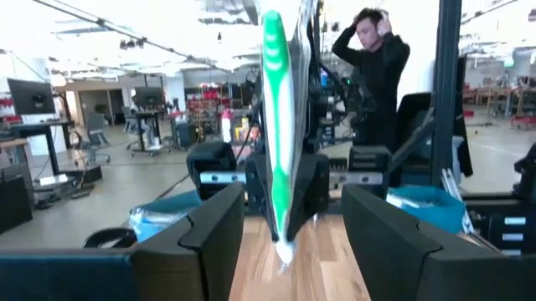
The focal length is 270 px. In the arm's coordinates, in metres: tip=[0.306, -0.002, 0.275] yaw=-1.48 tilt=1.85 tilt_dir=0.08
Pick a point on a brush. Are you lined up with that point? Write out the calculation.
Brush: pixel (276, 125)
Going straight down, the gripper lands at: (294, 199)
Gap right in the picture ≈ -0.006 m
Gap up in the picture ≈ 0.022 m
Picture right, in the arm's axes = (cos(yaw), sin(yaw)) = (cos(-1.48), sin(-1.48)) = (0.091, -0.996)
Picture up, in the arm's axes = (-sin(yaw), cos(yaw)) = (0.996, 0.091)
Move = gap right × picture right + gap up × picture up = -0.006 × (0.091, -0.996) + 0.022 × (0.996, 0.091) = (0.021, 0.008) m
New position = tip + move = (0.306, -0.002) + (0.021, 0.008) = (0.327, 0.006) m
Distance to move = √(0.021² + 0.008²) = 0.022 m
Lined up (within 0.02 m)? 0.022 ≥ 0.02, so no
